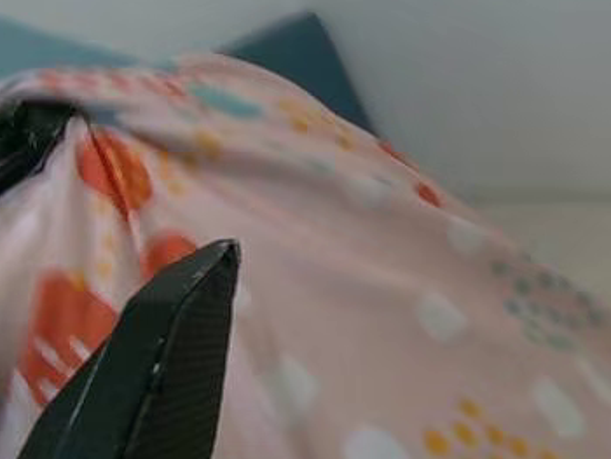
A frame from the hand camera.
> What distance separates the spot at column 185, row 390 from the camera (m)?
0.089 metres
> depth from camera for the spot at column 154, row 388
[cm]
8.2 centimetres
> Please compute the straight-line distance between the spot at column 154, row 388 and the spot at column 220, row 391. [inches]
0.9 inches
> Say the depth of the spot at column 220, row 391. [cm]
10.3 centimetres
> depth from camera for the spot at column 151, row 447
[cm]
7.9 centimetres
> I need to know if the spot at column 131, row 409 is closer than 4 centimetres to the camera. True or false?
false
